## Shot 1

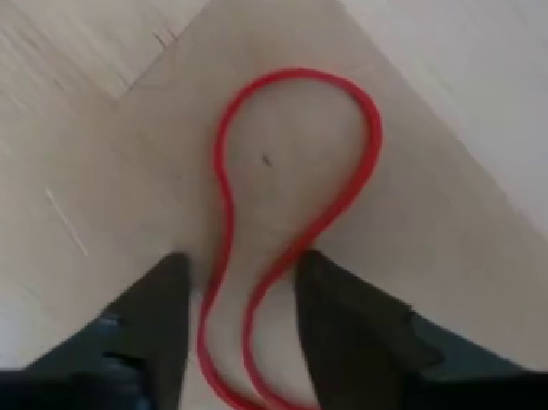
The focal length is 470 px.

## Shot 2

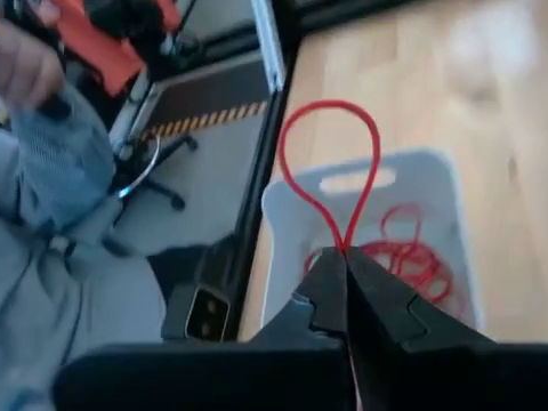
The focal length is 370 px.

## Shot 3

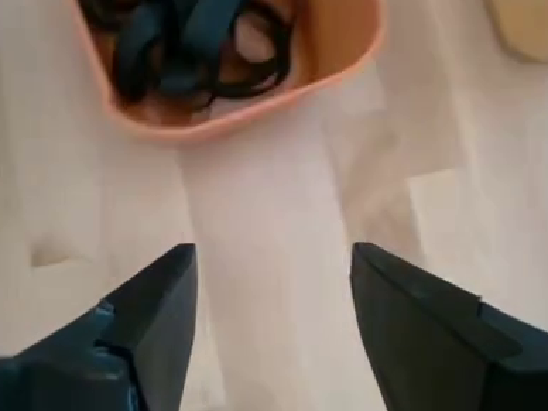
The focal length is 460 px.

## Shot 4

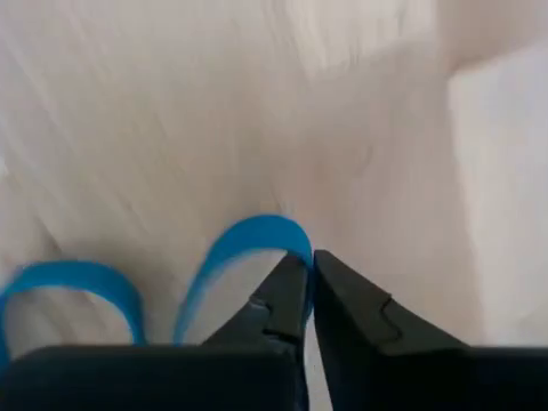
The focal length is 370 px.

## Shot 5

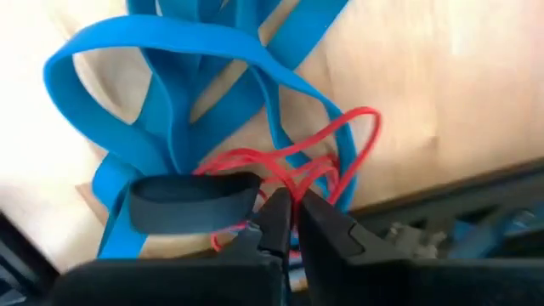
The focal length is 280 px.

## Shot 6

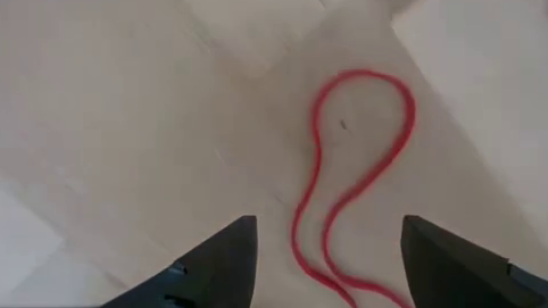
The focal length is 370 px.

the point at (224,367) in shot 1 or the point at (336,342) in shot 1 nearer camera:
the point at (336,342) in shot 1
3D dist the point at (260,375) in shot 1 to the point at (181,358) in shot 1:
0.04 m
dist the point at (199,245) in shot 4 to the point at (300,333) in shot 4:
0.07 m
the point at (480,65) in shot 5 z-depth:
0.12 m
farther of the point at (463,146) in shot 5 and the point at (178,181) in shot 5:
the point at (463,146) in shot 5
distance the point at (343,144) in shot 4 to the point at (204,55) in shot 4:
0.05 m
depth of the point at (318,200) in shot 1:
0.11 m
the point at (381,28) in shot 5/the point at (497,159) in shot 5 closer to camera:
the point at (381,28) in shot 5
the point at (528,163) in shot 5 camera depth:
0.14 m
